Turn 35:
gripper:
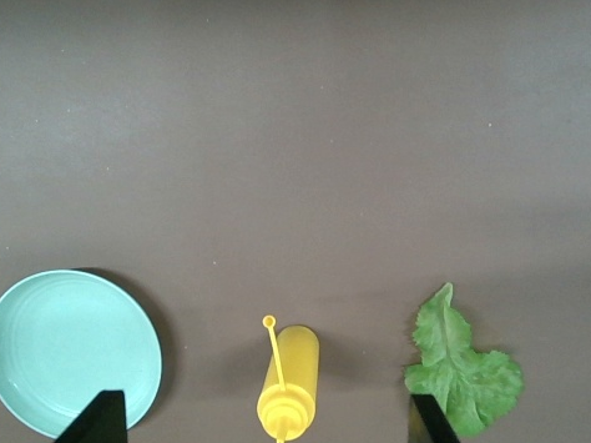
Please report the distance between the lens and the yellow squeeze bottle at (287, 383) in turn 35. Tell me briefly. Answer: The camera is 39.2 centimetres from the yellow squeeze bottle at (287, 383) in turn 35.
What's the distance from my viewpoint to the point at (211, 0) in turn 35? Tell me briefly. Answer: The point at (211, 0) in turn 35 sits about 48.1 centimetres away.
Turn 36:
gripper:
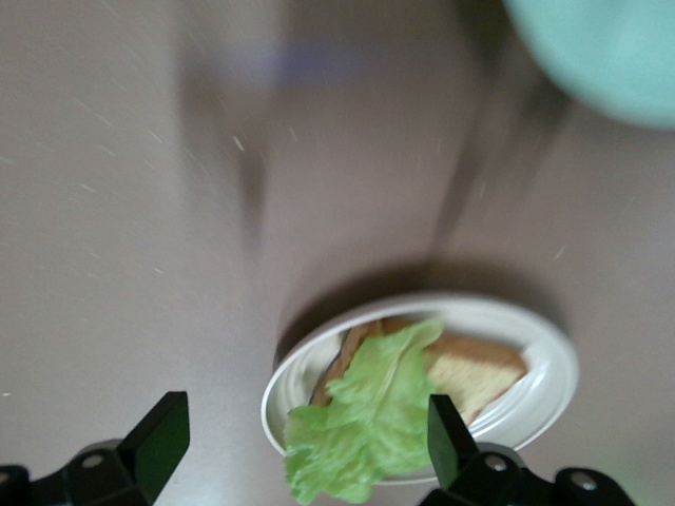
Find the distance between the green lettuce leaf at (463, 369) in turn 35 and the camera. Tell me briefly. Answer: Maybe 50.6 centimetres.
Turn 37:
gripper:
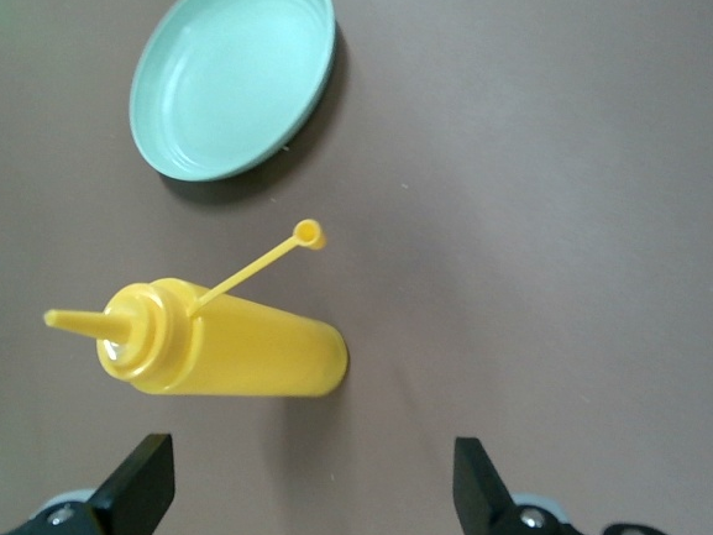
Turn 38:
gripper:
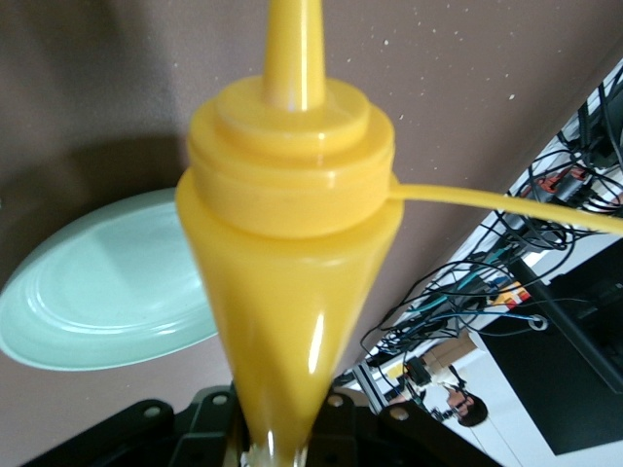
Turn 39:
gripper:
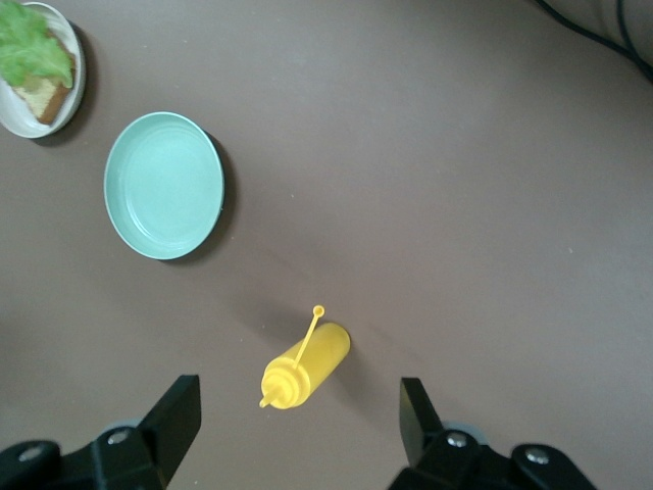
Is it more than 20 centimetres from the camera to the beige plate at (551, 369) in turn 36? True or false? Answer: true
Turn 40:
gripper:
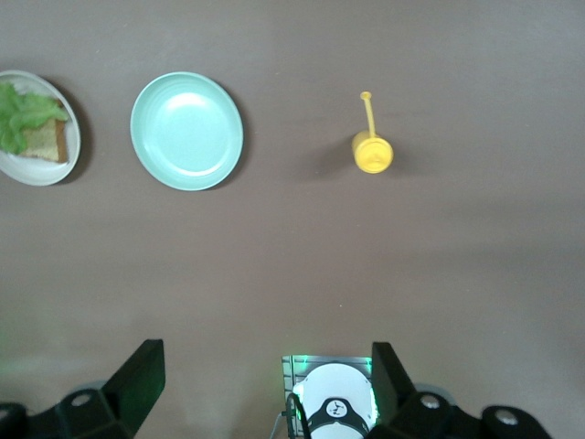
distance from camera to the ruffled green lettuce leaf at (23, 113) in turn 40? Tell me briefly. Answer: Maybe 61.9 centimetres.
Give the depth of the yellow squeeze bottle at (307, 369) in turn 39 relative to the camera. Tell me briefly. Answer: That's 36.3 centimetres.
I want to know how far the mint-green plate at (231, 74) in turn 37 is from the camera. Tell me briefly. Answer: The mint-green plate at (231, 74) in turn 37 sits about 40.1 centimetres away.
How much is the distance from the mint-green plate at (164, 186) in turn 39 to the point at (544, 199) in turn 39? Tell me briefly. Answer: Straight line: 48.0 centimetres.
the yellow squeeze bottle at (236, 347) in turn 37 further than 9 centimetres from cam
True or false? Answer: true
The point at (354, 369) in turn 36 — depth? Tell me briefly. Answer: Around 23.4 centimetres.
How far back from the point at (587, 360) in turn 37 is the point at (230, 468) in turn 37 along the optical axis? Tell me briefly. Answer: By about 6.9 centimetres.
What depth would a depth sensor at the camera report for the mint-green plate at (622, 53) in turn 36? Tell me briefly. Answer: Roughly 14.8 centimetres from the viewpoint.
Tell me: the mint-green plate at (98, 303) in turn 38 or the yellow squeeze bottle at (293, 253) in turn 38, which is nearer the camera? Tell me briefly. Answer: The yellow squeeze bottle sits closer.
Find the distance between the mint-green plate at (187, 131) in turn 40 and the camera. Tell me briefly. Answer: Approximately 62.3 centimetres.
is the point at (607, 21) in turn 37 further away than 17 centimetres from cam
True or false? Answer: true
